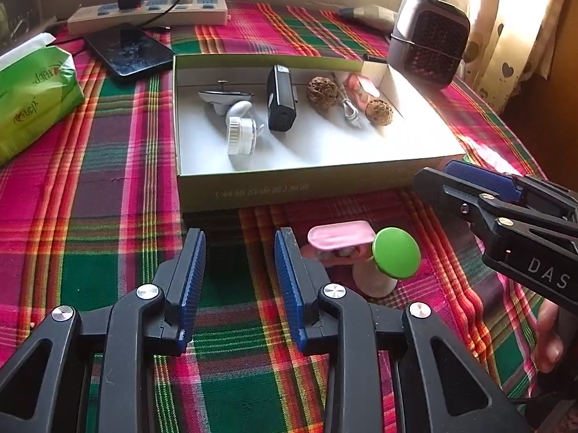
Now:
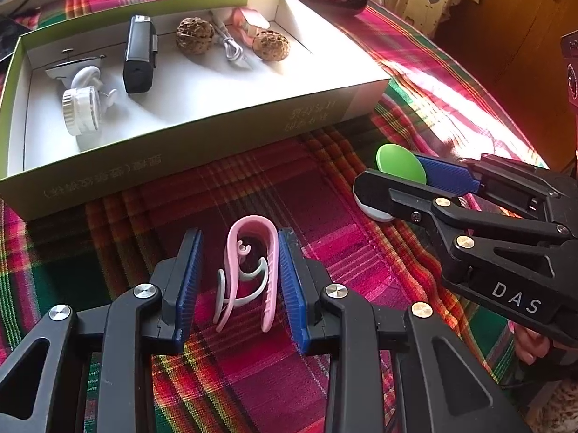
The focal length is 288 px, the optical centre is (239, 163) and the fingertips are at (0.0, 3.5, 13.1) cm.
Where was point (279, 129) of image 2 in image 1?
[385, 182]
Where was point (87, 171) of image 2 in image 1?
[255, 184]
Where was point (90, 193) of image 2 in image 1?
[249, 201]
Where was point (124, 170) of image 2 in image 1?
[282, 189]
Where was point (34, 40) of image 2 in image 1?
[184, 63]
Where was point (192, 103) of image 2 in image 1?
[321, 148]
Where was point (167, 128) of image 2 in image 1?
[315, 167]
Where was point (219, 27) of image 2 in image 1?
[340, 88]
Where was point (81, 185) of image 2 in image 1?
[247, 193]
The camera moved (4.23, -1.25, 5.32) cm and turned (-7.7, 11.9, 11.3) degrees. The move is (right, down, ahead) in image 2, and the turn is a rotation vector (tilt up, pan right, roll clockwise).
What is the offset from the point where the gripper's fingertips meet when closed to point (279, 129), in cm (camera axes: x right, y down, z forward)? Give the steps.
Same point in image 1: (385, 182)
Lens distortion: too large to triangulate
Estimated depth ≈ 15.8 cm
Right of the camera = (x - centre x) × depth / focal length = (279 - 239) × 15.8 / 288 = 2.2 cm
Down from the camera = (y - centre y) × depth / focal length = (129 - 163) × 15.8 / 288 = -1.9 cm
From the fingertips = (right, down, depth) - fingertips = (2.2, -1.9, 15.8) - (0.0, 3.5, 13.1) = (2.2, -5.4, 2.7) cm
Would closing now pinch that exact spot? no
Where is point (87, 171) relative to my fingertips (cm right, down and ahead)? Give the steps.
Same point in image 1: (255, 184)
Lens distortion: too large to triangulate
Estimated depth ≈ 11.4 cm
Right of the camera ≈ -6.7 cm
Down from the camera ≈ 0.3 cm
From the fingertips = (right, down, depth) - fingertips = (-6.7, 0.3, 11.4) - (0.0, 3.5, 13.1) = (-6.7, -3.2, -1.7) cm
Would closing now pinch that exact spot? no
